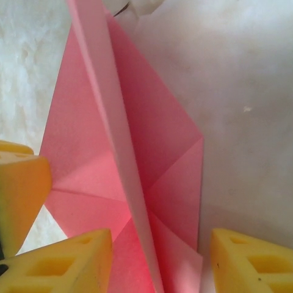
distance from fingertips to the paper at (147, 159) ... 1.4 in
